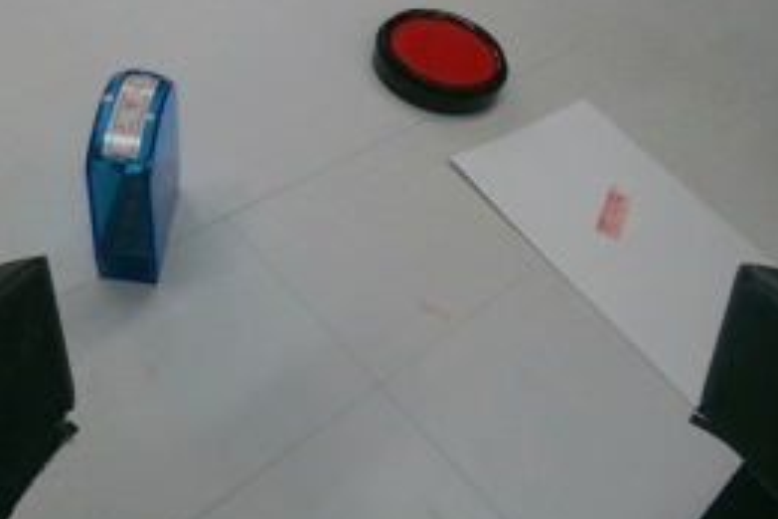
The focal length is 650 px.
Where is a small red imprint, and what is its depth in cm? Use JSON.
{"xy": [612, 216], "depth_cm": 30.1}
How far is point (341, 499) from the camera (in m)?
0.203
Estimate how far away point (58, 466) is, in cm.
19.1
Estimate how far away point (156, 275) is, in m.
0.229
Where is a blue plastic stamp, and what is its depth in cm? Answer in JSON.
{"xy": [135, 144], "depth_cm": 19.2}
